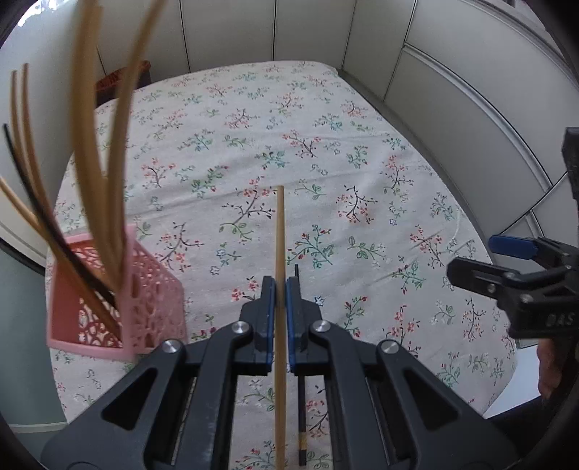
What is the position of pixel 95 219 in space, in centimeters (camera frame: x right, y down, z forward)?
(-7.2, -0.3, 6.5)

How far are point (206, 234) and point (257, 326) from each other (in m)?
0.157

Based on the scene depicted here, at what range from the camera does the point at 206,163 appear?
260 millimetres

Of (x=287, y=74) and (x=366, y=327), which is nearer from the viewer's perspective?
(x=366, y=327)

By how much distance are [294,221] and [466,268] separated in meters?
0.168

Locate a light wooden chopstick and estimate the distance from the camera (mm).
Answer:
(279, 231), 154 mm

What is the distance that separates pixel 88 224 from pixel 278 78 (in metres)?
0.443

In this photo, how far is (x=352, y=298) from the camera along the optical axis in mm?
191

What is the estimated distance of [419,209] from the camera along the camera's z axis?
9.64 inches

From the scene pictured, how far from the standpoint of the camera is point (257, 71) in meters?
0.395

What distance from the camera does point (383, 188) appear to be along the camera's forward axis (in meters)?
0.257

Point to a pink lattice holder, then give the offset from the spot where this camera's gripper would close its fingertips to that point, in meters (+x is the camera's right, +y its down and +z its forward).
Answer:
(152,307), offset (-0.082, 0.017, -0.010)

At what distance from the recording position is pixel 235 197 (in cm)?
24.1

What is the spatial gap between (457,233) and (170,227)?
35.6 centimetres

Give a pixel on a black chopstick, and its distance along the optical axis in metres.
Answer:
(302, 405), 0.141 metres

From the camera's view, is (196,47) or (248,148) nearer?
(248,148)

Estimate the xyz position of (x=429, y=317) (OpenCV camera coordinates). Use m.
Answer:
(0.156, 0.094, 0.179)

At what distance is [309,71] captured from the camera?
16.15 inches

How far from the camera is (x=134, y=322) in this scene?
0.298 ft

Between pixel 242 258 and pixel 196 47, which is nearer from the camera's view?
pixel 242 258
